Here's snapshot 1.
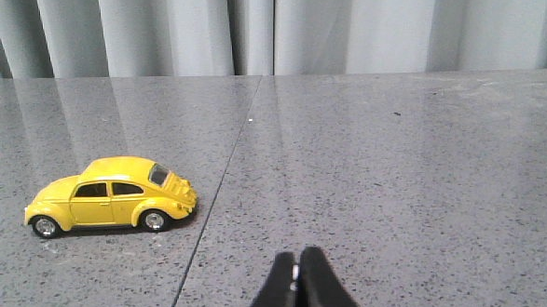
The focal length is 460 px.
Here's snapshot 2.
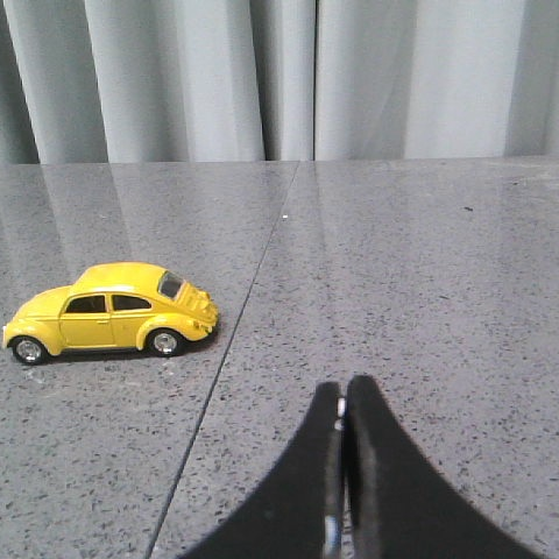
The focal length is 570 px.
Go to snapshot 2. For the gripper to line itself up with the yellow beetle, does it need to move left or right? left
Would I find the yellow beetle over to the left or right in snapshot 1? left
